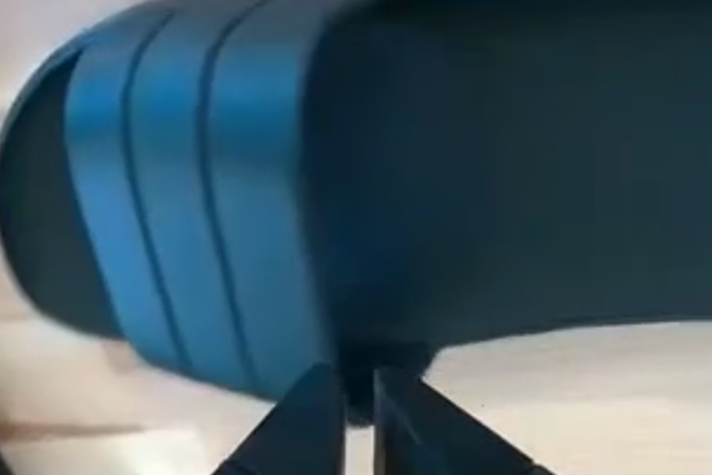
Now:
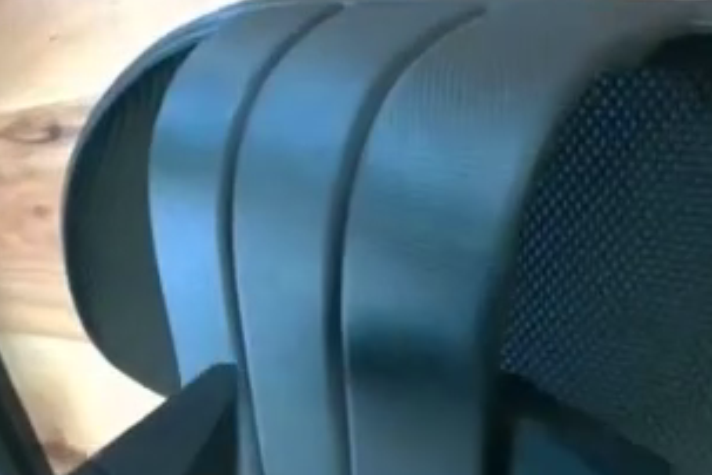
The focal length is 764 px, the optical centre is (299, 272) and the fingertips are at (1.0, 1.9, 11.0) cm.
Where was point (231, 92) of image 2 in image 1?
[115, 81]
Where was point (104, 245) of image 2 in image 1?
[34, 222]
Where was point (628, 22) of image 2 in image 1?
out of view
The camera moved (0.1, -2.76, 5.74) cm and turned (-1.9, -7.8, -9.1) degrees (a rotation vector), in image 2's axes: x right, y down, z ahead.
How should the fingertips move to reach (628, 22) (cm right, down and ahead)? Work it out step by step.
In image 1: out of view, so can't triangulate
Depth by eye ≈ 9.1 cm
Right of the camera = (x - centre x) · depth / focal length = (628 - 299) · 9.1 / 764 = 3.9 cm
Down from the camera = (y - centre y) · depth / focal length = (22 - 272) · 9.1 / 764 = -3.0 cm
Offset = (right, down, depth) - fingertips = (3.9, -3.0, 9.1) - (1.0, 1.9, 11.0) = (2.9, -4.9, -1.9) cm
Between the fingers? no
